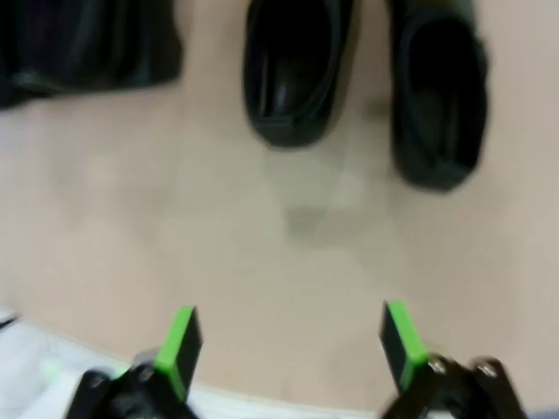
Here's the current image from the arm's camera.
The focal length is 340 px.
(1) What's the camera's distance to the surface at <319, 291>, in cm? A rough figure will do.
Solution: around 33 centimeters
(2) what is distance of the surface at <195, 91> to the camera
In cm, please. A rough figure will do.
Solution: around 32 centimeters
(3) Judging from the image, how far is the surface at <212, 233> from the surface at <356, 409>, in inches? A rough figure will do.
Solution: around 10 inches
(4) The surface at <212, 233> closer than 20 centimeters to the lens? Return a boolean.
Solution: false
